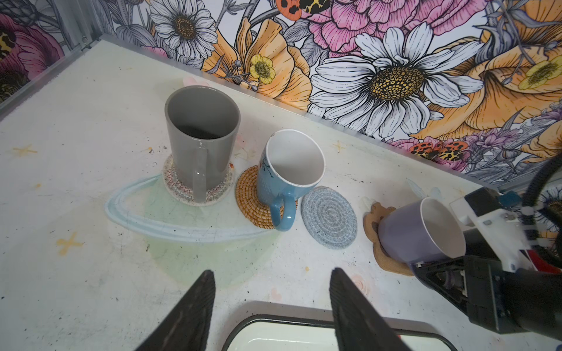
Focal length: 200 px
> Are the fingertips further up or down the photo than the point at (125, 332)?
up
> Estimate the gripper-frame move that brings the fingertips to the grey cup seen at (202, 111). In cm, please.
9.0 left, then 3.5 up, then 20.1 forward
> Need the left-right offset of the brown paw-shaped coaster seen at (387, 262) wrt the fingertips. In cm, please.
19.9 right
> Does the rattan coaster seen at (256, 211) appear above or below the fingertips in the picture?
above
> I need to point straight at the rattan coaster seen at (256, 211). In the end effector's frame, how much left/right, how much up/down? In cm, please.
2.4 left, then 10.7 down
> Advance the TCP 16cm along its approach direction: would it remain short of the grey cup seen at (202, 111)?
yes
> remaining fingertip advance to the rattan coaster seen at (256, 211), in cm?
18.9
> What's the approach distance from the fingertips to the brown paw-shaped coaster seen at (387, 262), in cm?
17.4
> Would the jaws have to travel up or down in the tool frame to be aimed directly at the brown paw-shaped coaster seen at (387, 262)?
down
